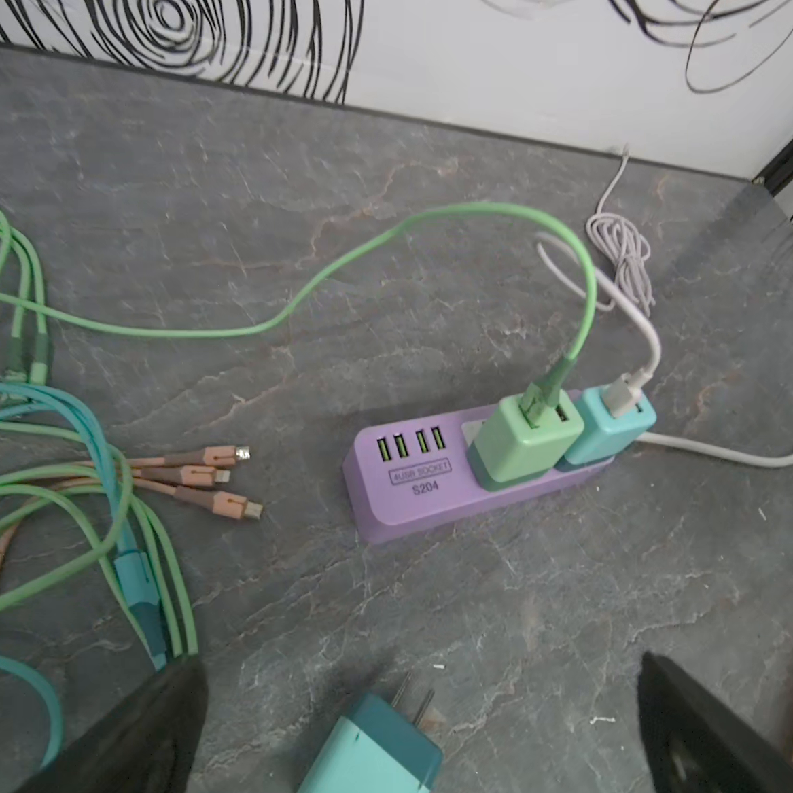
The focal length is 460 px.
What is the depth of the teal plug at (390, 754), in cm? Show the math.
Actual span ≈ 4.8 cm
Edge pixels: (319, 754), (442, 754)
Apparent span = 442 - 319 = 123 px
Depth = focal length * actual span / apparent span = 460 * 4.8 / 123 = 18.0 cm
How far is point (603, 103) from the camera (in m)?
0.507
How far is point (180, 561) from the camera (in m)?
0.208
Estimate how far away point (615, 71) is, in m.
0.482
